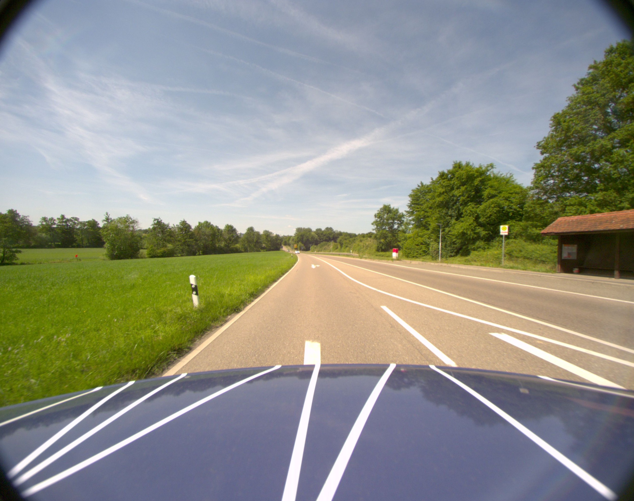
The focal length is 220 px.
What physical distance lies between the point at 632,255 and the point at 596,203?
3185 mm

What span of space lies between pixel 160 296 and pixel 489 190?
2582 centimetres

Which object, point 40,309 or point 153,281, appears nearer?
point 40,309

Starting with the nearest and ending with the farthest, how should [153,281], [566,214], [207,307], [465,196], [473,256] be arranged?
[207,307], [153,281], [566,214], [473,256], [465,196]

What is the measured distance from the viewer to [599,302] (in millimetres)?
6319

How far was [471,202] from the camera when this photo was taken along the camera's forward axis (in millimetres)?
23241

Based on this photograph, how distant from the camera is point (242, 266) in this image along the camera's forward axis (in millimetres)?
21672

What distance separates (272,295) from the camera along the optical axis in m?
8.44

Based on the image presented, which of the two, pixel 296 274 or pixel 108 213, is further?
pixel 108 213

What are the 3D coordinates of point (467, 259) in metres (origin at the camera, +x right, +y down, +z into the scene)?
(14.30, 0.66, 21.29)

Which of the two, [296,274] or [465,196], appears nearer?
[296,274]

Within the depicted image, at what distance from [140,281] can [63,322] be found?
6904mm

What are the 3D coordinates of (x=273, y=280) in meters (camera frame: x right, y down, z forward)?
(-2.24, 1.39, 11.23)

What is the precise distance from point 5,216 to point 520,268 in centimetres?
8415

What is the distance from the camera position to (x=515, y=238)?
19.3 meters

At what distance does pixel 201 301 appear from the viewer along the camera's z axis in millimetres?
6366

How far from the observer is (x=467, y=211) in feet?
73.3

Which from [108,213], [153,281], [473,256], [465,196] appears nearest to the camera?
[153,281]

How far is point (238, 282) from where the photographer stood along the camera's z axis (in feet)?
34.9

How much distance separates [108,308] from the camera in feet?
20.1

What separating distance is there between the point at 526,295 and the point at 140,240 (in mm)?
85715

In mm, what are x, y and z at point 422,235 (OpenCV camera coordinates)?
(13843, -2293, 29480)

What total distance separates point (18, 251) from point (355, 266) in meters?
70.8
